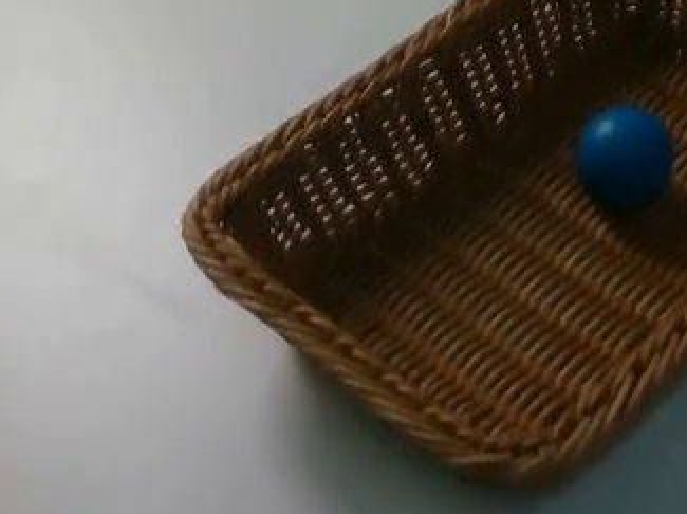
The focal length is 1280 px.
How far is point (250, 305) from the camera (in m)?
0.47
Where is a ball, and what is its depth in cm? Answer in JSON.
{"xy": [624, 149], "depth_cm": 54.4}
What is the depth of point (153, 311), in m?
0.56
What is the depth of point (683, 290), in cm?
53.9
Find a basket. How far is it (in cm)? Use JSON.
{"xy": [409, 229], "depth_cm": 56.8}
